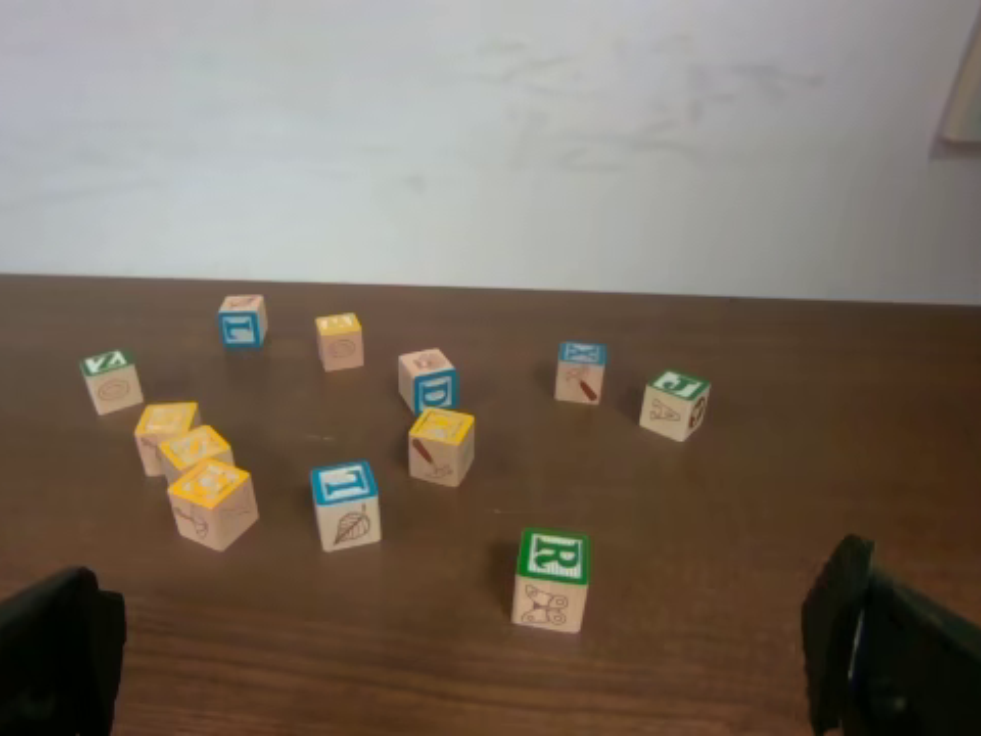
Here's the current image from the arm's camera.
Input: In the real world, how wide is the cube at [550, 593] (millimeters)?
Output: 29 millimeters
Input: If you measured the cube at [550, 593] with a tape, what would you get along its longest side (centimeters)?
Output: 4.1 centimeters
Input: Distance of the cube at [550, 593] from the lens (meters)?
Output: 0.282 meters
